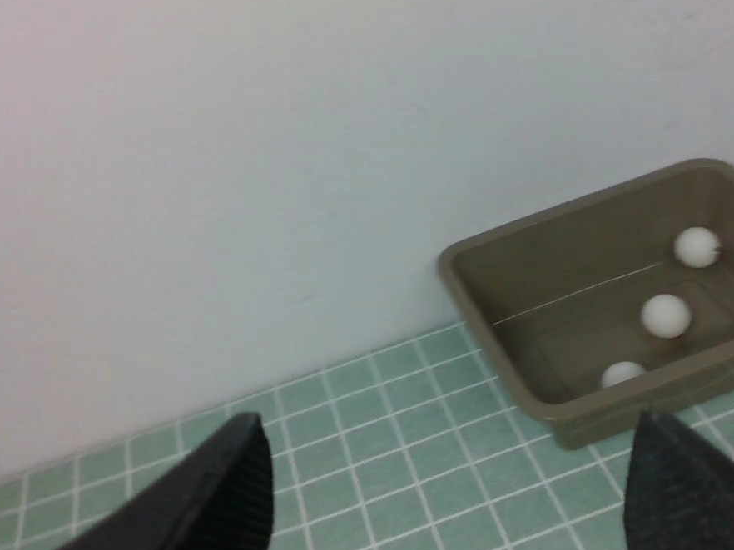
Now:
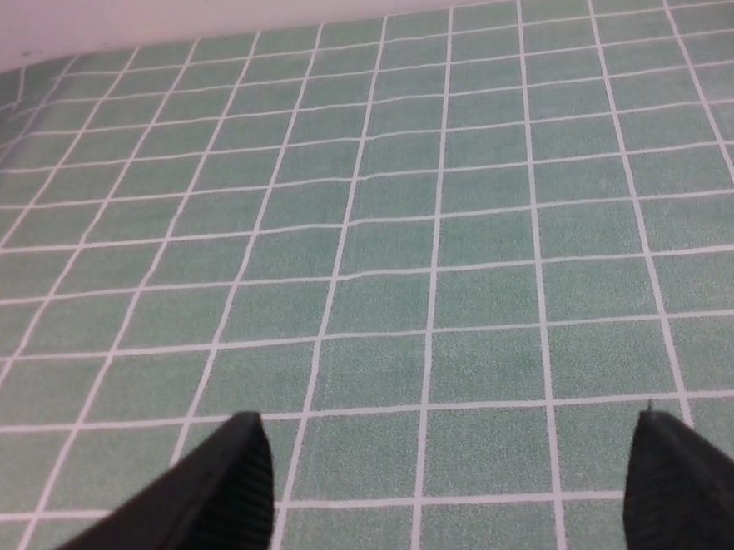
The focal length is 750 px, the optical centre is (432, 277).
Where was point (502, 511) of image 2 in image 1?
out of view
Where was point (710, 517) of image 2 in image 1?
on the gripper
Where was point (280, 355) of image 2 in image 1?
out of view
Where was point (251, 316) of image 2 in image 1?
out of view
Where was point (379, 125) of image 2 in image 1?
hidden
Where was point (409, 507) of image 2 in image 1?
out of view
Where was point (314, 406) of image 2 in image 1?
out of view
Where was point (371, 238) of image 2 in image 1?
out of view
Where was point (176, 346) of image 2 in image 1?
out of view
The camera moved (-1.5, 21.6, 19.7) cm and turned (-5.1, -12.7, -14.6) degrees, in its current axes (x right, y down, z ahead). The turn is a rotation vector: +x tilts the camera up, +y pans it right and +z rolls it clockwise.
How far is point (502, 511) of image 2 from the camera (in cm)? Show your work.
In image 1: out of view, so can't triangulate
Estimated depth: about 25.7 cm
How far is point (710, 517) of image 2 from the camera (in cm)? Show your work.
In image 1: it moves with the camera, so can't triangulate
Estimated depth: about 8.8 cm
